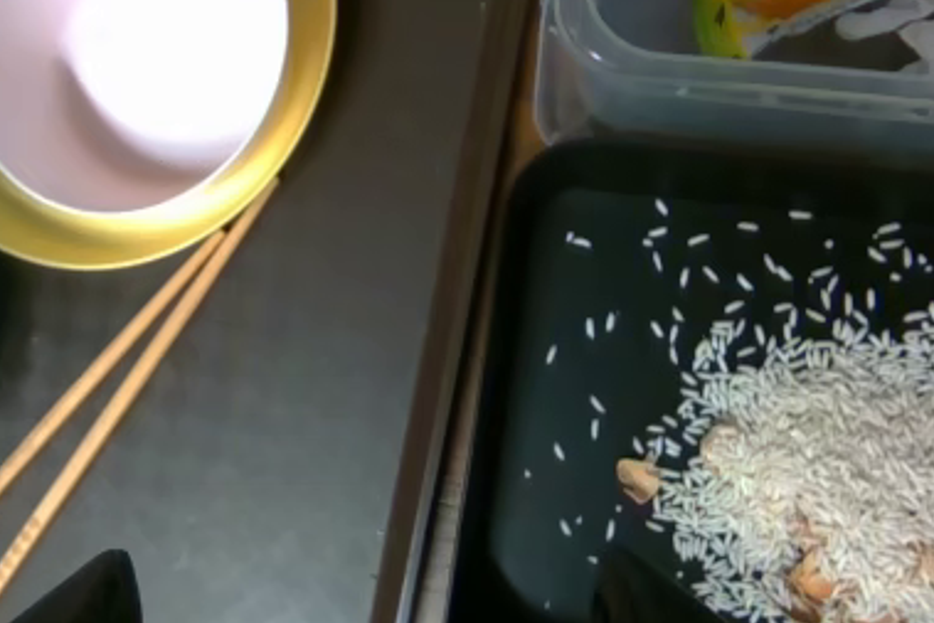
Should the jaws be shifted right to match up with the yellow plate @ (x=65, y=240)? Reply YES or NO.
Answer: NO
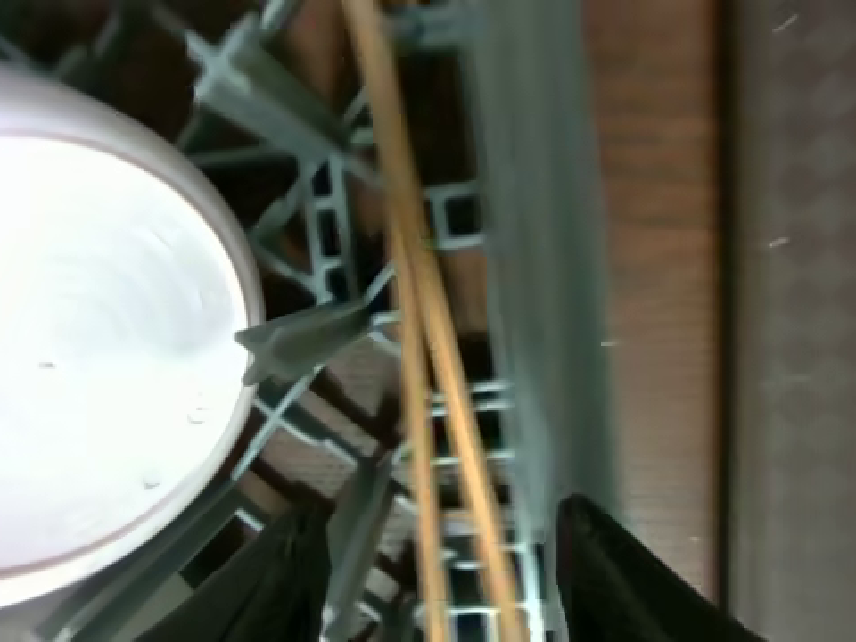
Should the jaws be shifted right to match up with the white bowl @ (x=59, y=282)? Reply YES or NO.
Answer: NO
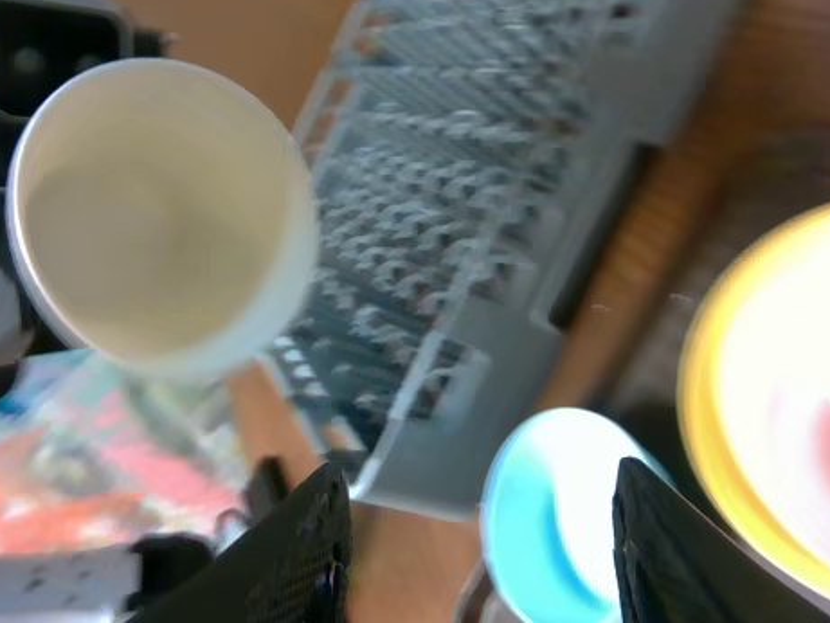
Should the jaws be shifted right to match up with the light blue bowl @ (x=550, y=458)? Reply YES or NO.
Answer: YES
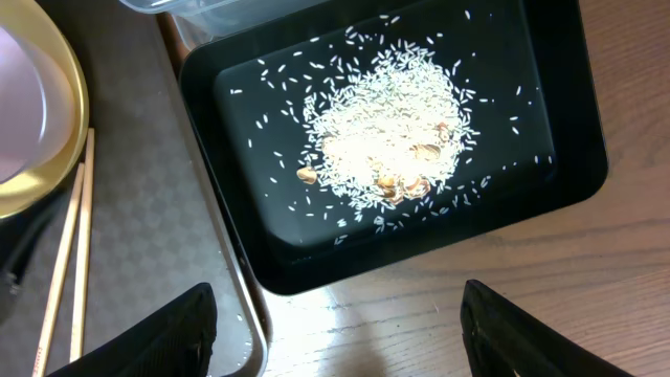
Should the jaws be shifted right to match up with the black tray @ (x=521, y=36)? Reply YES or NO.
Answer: YES
